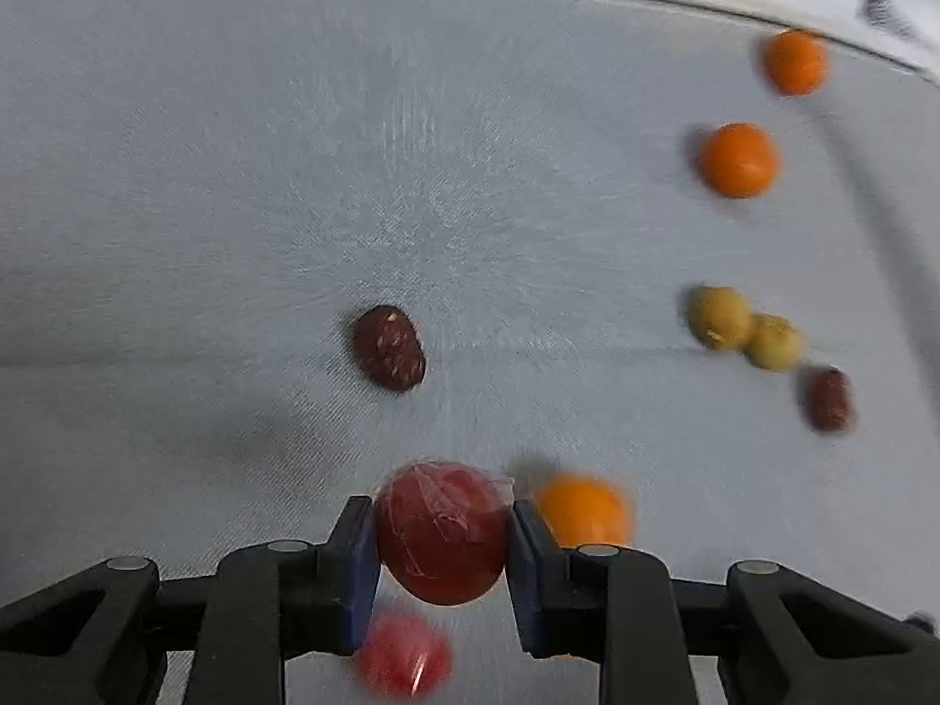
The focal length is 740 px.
(1) Find an orange. Give the pixel, then the depth in centimetres.
Solution: 584,510, 24.1 centimeters
(2) Checking: how far is the grey cloth located at 173,175 from my camera right now?
Solution: Approx. 26.3 centimeters
(3) Is the width of the dark date located at 390,349 above 5.2 centimeters? (Y/N)
Solution: N
